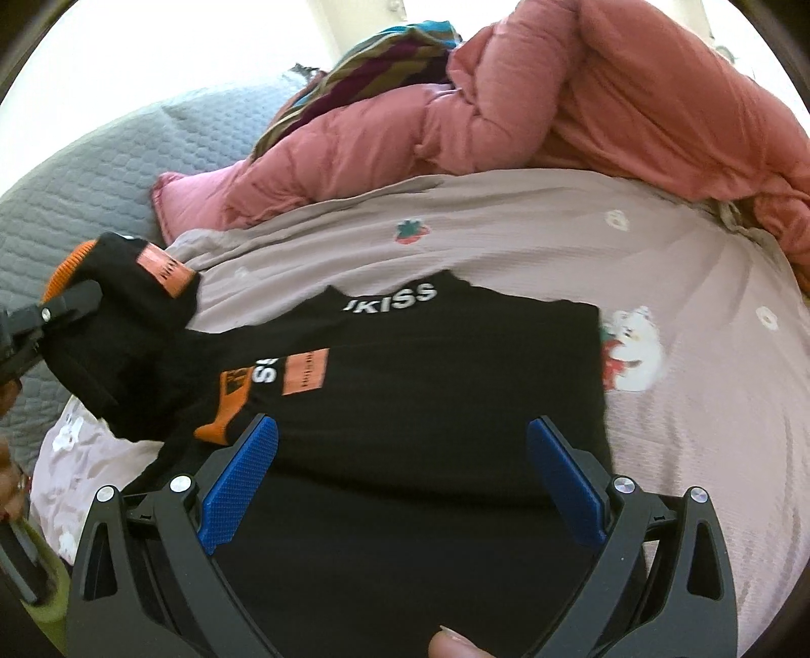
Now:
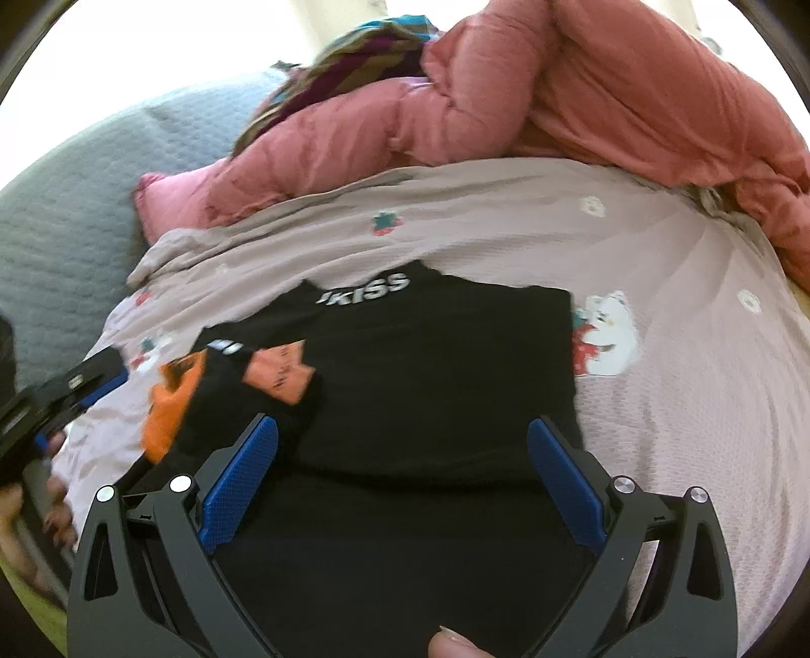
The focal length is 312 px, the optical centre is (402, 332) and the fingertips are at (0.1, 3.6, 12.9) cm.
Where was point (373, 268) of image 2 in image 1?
[400, 276]
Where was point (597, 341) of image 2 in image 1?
[624, 357]
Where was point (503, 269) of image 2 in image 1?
[532, 281]
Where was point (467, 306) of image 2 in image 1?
[494, 318]
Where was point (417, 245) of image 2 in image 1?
[445, 255]
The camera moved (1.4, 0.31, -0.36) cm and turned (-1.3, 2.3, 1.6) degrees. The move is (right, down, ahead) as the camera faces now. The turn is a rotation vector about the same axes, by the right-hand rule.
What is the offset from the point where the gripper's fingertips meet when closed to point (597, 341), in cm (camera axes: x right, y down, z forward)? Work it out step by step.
In image 1: (624, 357)
Lens distortion: too large to triangulate
Depth by eye ~ 21.2 cm
Right of the camera ~ 15.5 cm
Down from the camera ~ 0.7 cm
Offset = (right, down, depth) - fingertips = (15.5, 0.7, 21.2) - (0.1, 3.6, 12.9) = (15.4, -2.9, 8.3) cm
If I closed now, would that point be between the fingertips? no
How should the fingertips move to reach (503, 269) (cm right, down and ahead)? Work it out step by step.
In image 1: (532, 281)
Lens distortion: too large to triangulate
Depth by eye ~ 29.0 cm
Right of the camera ~ 10.0 cm
Down from the camera ~ -6.3 cm
Offset = (right, down, depth) - fingertips = (10.0, -6.3, 29.0) - (0.1, 3.6, 12.9) = (9.9, -9.9, 16.1) cm
If I closed now, would that point be between the fingertips? no
